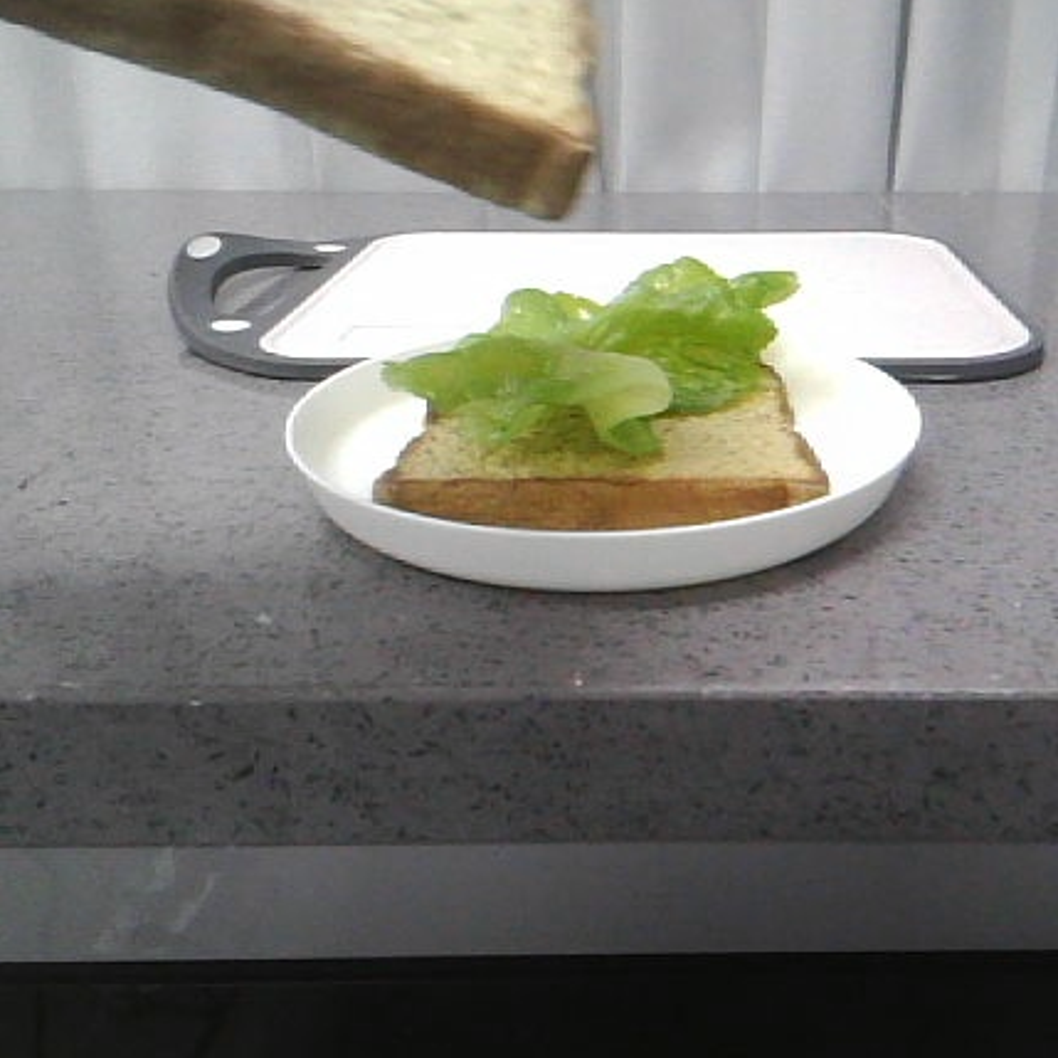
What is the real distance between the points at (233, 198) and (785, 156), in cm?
39.1
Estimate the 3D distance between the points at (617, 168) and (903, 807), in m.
0.671
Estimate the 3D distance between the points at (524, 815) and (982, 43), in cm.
71.6
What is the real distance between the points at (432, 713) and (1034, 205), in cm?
72.3
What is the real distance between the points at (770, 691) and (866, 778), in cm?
3.0
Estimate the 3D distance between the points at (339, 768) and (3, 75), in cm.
76.2
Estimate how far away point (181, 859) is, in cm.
29.7
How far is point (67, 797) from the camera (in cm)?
26.7
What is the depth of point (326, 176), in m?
0.843
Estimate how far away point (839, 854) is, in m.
0.300
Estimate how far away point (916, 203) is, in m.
0.844
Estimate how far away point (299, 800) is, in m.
0.268
